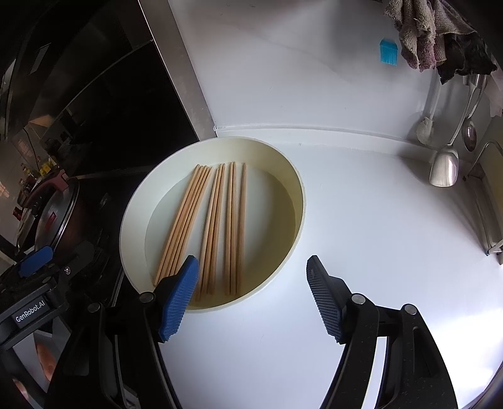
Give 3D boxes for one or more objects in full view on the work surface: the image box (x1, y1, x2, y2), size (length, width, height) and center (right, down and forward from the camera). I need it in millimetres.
- cream round pan: [120, 137, 305, 311]; [285, 274, 73]; [-68, 19, 295] mm

